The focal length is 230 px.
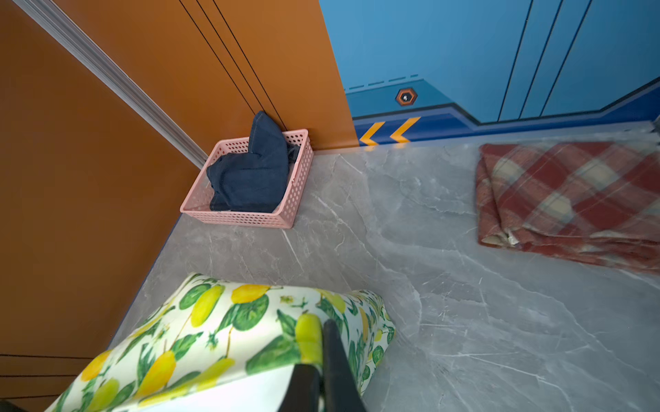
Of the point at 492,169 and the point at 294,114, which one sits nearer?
the point at 492,169

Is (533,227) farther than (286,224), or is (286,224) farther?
(286,224)

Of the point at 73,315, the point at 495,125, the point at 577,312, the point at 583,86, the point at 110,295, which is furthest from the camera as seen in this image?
the point at 110,295

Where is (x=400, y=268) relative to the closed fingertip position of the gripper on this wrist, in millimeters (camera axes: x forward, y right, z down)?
(347, 151, 73)

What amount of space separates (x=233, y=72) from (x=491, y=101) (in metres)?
0.587

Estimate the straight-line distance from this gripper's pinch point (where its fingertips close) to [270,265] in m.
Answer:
0.478

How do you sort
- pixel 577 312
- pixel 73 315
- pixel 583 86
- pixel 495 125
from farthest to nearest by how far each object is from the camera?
pixel 73 315 > pixel 495 125 > pixel 583 86 > pixel 577 312

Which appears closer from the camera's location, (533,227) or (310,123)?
(533,227)

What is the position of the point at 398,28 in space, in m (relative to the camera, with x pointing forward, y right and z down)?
(0.418, 0.138, -0.289)

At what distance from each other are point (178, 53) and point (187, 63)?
0.025 metres

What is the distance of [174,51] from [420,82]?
1.902 feet

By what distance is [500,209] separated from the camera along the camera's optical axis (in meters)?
0.388

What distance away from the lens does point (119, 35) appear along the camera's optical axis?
55.9 cm

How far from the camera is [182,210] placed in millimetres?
636

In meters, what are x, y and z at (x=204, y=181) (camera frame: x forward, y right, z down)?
(0.706, -0.359, -0.050)

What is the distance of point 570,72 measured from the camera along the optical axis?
0.412 m

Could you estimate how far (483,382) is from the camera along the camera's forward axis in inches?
12.81

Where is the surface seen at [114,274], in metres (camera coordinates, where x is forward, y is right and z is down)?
(0.637, -0.570, 0.193)

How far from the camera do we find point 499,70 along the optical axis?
0.436m

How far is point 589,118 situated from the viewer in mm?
467

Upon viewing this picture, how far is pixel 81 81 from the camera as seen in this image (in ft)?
1.925

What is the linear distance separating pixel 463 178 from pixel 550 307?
245 millimetres

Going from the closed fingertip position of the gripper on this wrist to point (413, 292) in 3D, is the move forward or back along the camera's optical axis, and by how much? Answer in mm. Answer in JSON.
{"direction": "forward", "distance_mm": 319}

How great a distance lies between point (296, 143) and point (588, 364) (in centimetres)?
65.8

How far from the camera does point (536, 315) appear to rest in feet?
1.122

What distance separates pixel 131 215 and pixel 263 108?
1.592 ft

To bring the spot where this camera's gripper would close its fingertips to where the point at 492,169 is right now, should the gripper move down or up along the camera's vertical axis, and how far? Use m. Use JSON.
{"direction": "up", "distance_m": 0.102}
